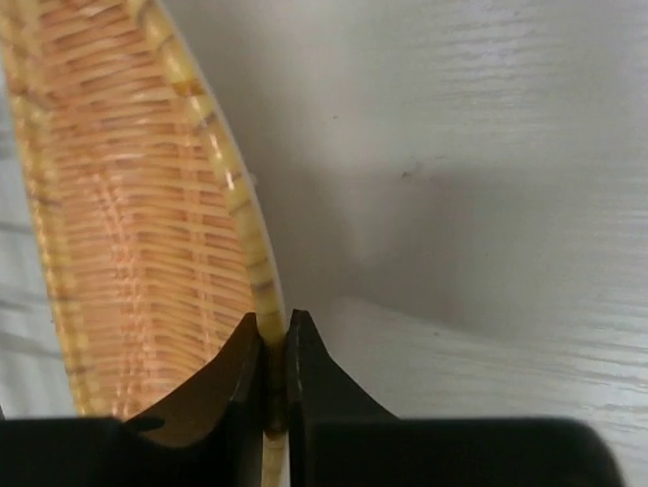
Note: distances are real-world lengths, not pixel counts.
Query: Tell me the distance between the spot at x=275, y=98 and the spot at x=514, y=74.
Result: 0.064 metres
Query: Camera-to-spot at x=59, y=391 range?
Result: 0.244 metres
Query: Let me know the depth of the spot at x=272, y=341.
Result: 0.121 metres
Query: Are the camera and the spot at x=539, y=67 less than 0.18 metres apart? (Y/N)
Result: Y
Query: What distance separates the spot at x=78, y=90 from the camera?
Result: 0.159 metres
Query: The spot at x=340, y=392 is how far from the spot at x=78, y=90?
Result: 0.131 metres
